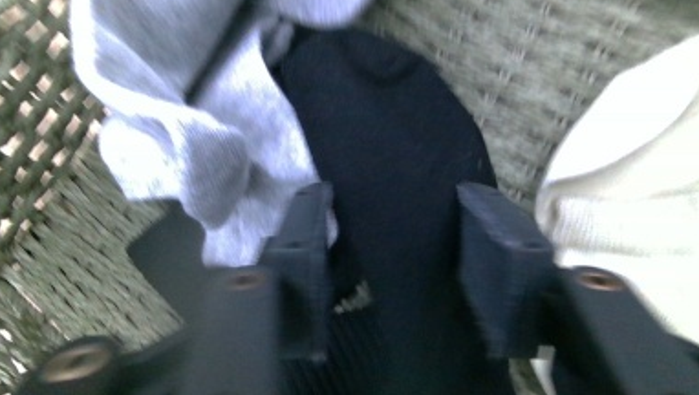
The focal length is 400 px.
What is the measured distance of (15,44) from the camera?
0.424 ft

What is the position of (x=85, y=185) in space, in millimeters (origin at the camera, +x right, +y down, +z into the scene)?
(-117, -5, 177)

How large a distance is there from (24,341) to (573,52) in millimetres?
250

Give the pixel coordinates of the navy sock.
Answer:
(385,136)

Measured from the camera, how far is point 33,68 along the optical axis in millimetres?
138

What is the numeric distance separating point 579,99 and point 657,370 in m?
0.122

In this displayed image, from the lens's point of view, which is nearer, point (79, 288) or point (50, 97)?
point (50, 97)

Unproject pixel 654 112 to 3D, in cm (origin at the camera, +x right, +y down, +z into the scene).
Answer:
(9.4, -2.6, 11.9)

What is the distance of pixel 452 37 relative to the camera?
0.516ft

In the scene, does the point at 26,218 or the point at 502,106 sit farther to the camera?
the point at 26,218

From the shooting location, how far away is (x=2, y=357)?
0.171 metres

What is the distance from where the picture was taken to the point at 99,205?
0.175m

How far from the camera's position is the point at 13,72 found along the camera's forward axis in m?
0.134

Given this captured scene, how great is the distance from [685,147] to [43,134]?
9.13 inches

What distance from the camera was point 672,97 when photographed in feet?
0.385

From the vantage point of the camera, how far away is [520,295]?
7.1 cm

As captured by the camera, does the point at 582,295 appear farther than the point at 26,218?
No

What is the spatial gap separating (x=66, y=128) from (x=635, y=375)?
19.5 centimetres

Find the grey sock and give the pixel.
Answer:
(182, 127)
